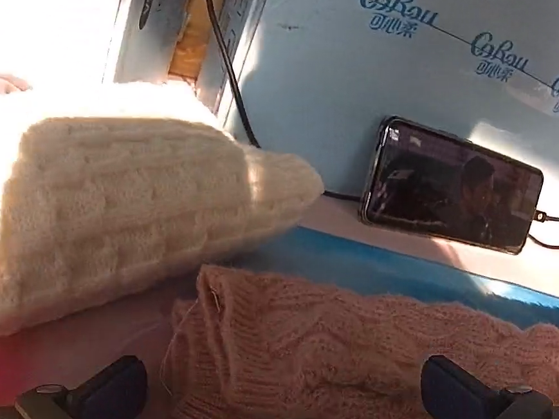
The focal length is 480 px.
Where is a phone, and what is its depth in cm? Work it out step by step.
Position in the image: (432, 182)
Edge pixels: (440, 237), (466, 140)
Size in pixels = sqrt((466 - 440)^2 + (237 - 140)^2) = 100 px
Real size ≈ 7.3 cm
Depth = focal length * real size / size in pixels = 480 * 7.3 / 100 = 35.0 cm
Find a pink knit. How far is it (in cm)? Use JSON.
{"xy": [239, 344], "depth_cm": 14.5}
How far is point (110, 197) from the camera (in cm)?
15.4
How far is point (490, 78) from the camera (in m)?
0.306
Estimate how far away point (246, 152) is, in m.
0.206
